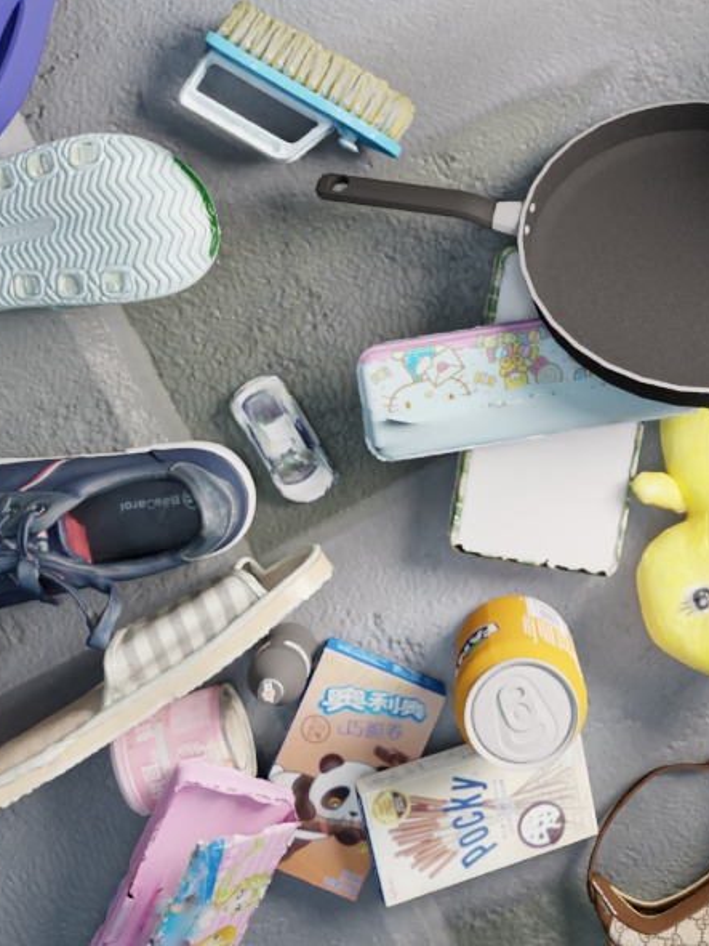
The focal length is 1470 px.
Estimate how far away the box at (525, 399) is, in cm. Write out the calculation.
Opposite edges: (378, 459), (692, 407)
Physical size: about 19.6 cm
Apparent size = sqrt((692 - 378)^2 + (459 - 407)^2) = 318 px
Depth = focal length * physical size / apparent size = 1470 * 19.6 / 318 = 90.6 cm
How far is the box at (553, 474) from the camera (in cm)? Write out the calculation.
Opposite edges: (511, 247), (457, 550)
Physical size: about 20.0 cm
Apparent size = sqrt((511 - 457)^2 + (550 - 247)^2) = 308 px
Depth = focal length * physical size / apparent size = 1470 * 20.0 / 308 = 95.5 cm
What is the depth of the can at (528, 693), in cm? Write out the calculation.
Opposite edges: (517, 594), (517, 770)
Physical size: about 11.0 cm
Apparent size = 770 - 594 = 176 px
Depth = focal length * physical size / apparent size = 1470 * 11.0 / 176 = 91.9 cm
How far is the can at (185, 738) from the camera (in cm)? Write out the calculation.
Opposite edges: (114, 775), (250, 726)
Physical size: about 9.3 cm
Apparent size = sqrt((250 - 114)^2 + (775 - 726)^2) = 145 px
Depth = focal length * physical size / apparent size = 1470 * 9.3 / 145 = 94.3 cm
